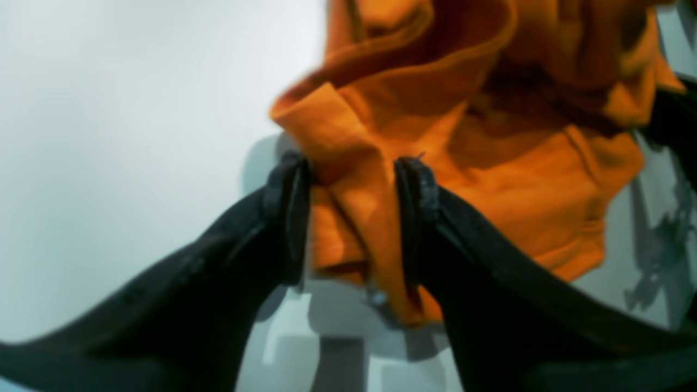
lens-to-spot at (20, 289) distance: 9.6 centimeters
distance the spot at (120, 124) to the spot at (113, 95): 1.1 centimeters
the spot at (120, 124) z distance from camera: 10.9 centimeters
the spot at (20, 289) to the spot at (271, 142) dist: 9.8 centimeters
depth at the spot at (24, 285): 9.7 centimeters
